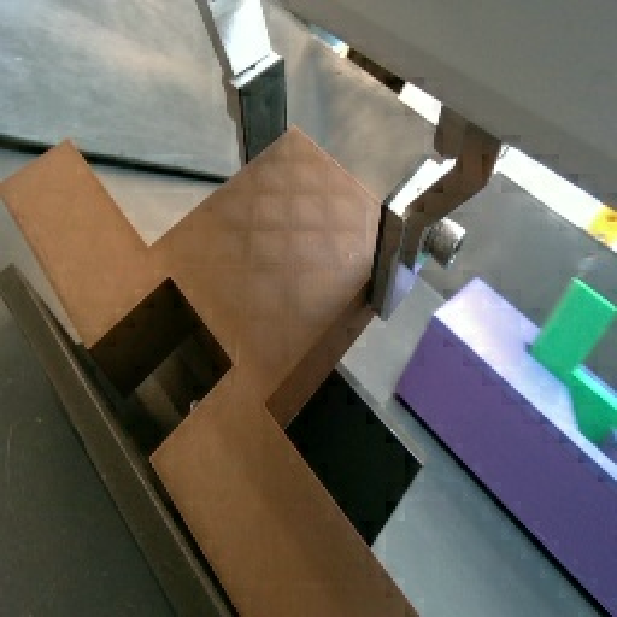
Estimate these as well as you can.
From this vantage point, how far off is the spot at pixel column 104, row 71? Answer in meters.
Roughly 0.286 m

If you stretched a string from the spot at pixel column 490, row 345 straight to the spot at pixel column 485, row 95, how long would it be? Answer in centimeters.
Roughly 22.2 cm

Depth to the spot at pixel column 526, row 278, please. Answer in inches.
Roughly 19.0 in

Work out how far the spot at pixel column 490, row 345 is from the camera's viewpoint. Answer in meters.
Roughly 0.260 m

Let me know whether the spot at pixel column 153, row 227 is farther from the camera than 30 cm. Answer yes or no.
No

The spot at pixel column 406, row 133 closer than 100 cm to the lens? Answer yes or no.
Yes

